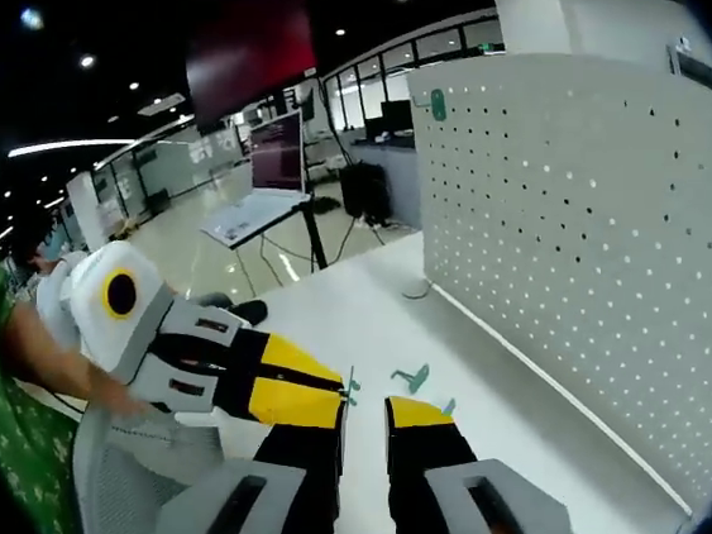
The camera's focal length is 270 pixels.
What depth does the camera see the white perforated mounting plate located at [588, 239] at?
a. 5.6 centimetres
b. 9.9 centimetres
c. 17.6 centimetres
c
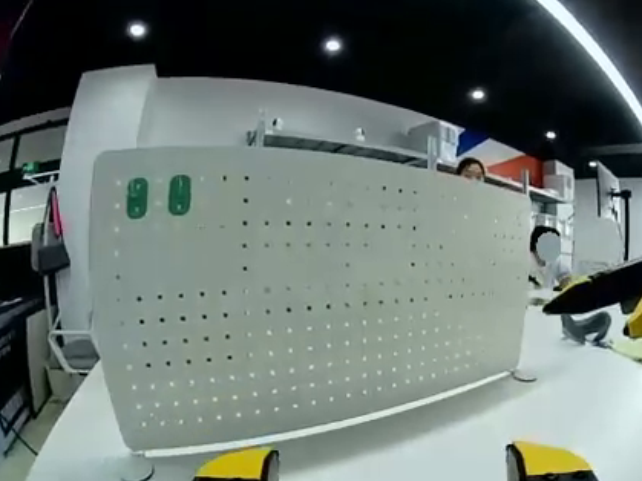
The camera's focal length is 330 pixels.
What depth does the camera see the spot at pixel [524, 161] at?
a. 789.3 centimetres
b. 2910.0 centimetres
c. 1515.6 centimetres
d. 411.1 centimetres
d
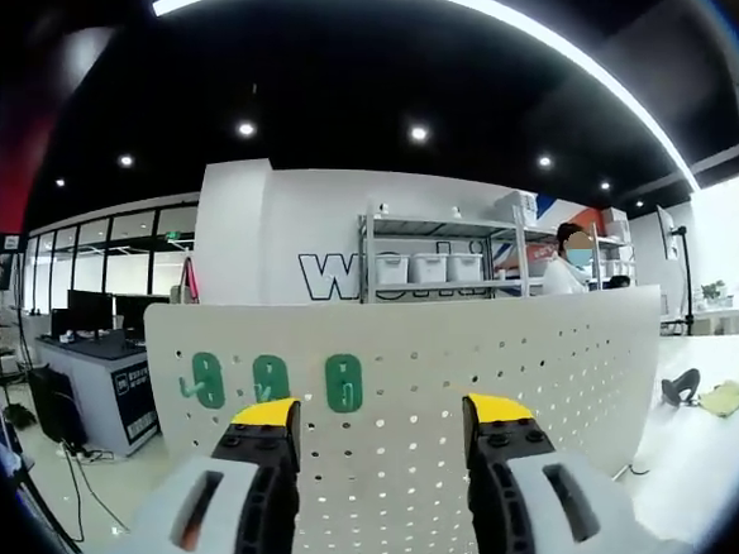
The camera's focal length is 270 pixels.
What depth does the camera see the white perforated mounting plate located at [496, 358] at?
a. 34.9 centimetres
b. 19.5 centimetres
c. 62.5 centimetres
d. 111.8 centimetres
b
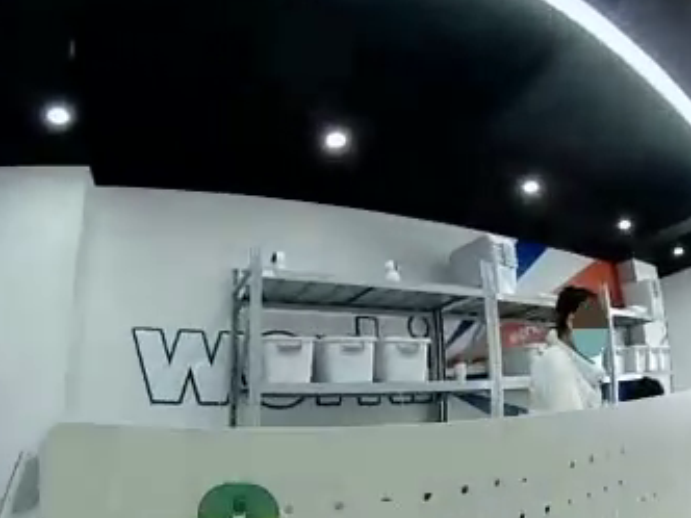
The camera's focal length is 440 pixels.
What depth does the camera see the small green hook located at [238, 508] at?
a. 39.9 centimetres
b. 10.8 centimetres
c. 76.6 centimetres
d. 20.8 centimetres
b
